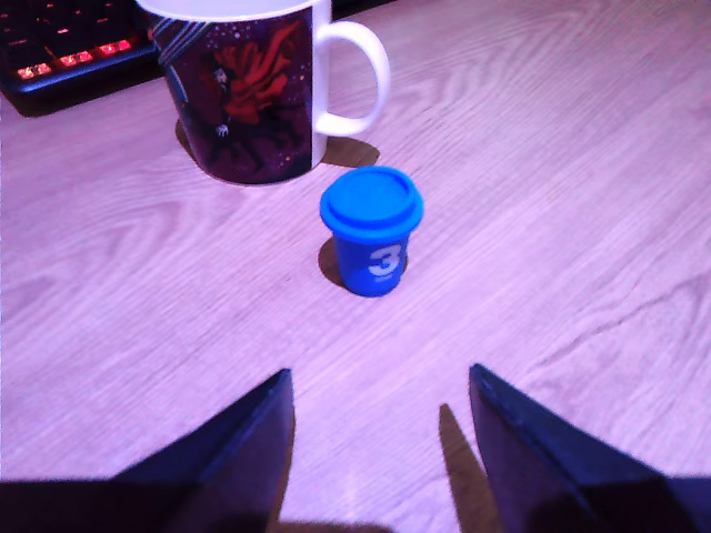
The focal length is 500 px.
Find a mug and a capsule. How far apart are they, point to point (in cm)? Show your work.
Mug: at (249, 94), depth ~ 21.1 cm
Capsule: at (371, 229), depth ~ 16.8 cm
Difference across the image ~ 7.8 cm
Depth difference = 21.1 - 16.8 = 4.3 cm
Distance = sqrt(difference across the image**2 + depth difference**2) = sqrt(7.8**2 + 4.3**2) = 8.9 cm
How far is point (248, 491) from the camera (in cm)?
9.5
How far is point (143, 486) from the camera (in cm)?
6.3
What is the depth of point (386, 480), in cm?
14.7
